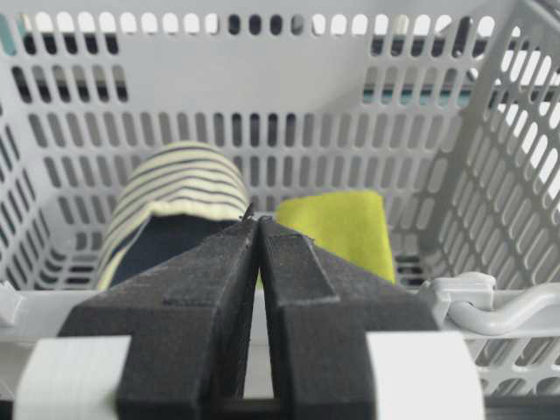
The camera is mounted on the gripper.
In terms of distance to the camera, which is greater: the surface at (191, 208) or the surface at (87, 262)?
surface at (87, 262)

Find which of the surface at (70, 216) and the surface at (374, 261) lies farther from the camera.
surface at (70, 216)

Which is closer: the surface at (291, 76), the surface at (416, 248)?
surface at (291, 76)

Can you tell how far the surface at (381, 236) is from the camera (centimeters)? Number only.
41.2

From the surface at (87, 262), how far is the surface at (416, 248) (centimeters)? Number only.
32.8

